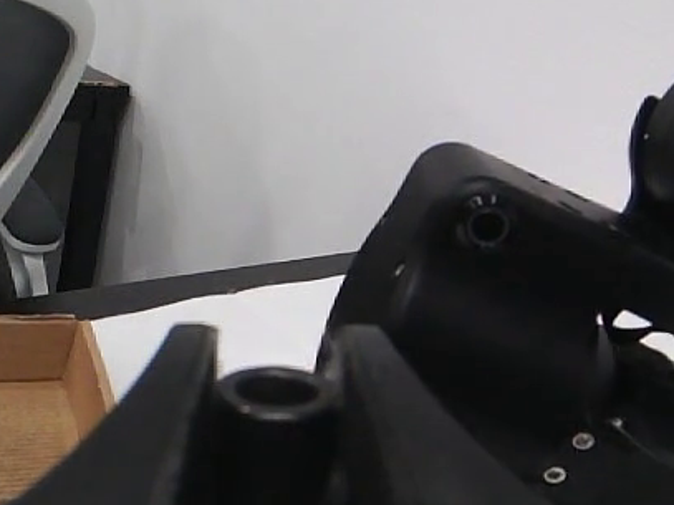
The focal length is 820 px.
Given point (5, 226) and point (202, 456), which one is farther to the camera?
point (5, 226)

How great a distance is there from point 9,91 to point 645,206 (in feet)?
2.127

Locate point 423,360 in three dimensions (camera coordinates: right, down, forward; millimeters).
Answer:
(21, 26, 208)

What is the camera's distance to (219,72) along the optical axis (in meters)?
1.295

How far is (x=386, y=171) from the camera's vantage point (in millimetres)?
1067

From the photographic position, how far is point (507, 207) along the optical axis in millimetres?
204

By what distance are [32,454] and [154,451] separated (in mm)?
391

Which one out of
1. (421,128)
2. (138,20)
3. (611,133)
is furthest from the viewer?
(138,20)

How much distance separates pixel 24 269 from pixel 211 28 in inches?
19.94

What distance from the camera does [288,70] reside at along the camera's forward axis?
1.170 metres

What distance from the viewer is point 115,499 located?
2.90 inches

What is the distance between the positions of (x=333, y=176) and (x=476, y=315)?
94.2 centimetres

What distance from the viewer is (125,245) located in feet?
5.208

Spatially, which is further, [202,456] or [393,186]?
[393,186]

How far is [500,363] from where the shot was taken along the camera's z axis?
0.687ft

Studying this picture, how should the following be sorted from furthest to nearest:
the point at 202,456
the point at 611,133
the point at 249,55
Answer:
1. the point at 249,55
2. the point at 611,133
3. the point at 202,456

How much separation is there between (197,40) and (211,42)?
0.126 feet

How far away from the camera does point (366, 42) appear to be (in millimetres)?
1053

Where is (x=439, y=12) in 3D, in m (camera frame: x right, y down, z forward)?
(0.122, -0.285, 0.963)

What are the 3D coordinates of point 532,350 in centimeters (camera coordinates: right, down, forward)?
(4.7, 2.3, 21.0)

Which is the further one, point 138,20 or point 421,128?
point 138,20

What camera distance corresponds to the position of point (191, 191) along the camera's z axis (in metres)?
1.401

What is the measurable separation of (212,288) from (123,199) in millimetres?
946
